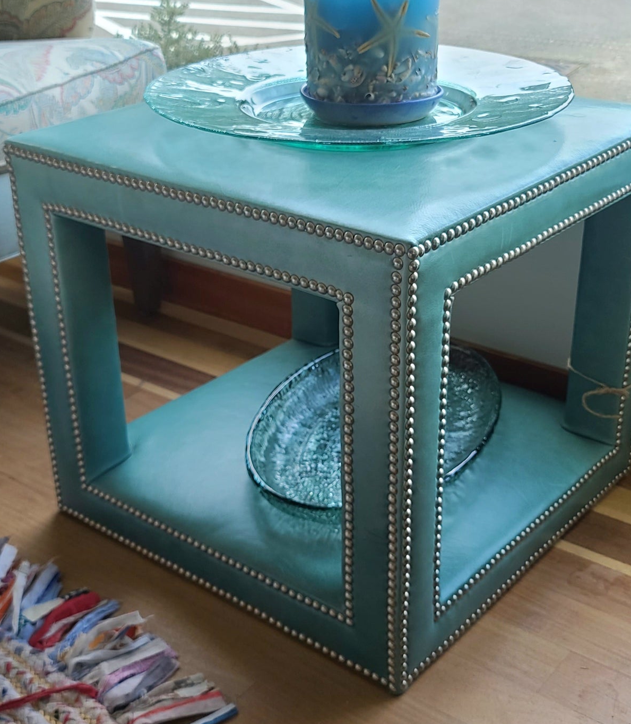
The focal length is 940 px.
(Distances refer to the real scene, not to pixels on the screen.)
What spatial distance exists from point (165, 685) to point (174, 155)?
48 cm

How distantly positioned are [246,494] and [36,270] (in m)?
0.32

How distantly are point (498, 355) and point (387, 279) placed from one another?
674 mm

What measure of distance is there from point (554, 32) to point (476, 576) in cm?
83

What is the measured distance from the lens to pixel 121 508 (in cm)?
103

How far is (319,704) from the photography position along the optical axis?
847 millimetres

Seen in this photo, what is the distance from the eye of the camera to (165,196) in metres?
0.81

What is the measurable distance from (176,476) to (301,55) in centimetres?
50

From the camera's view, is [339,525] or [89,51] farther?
[89,51]

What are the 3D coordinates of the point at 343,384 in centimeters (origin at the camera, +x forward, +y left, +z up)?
(75, -2, -2)

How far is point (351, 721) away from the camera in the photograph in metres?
0.83

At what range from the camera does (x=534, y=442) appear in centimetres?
111

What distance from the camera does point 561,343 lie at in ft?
4.15

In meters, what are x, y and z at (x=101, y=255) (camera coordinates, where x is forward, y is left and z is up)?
(0.98, 0.22, 0.11)

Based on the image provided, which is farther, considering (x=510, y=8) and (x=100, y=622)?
(x=510, y=8)

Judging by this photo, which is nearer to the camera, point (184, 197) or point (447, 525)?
point (184, 197)

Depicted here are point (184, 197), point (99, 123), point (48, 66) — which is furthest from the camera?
point (48, 66)

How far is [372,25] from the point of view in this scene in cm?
81

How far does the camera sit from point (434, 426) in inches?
29.6

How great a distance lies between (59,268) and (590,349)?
0.59 metres

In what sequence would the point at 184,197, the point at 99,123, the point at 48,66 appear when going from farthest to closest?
the point at 48,66 → the point at 99,123 → the point at 184,197

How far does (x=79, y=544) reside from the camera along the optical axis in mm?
1065

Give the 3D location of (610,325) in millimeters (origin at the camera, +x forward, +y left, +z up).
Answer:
(1033, -327, 40)
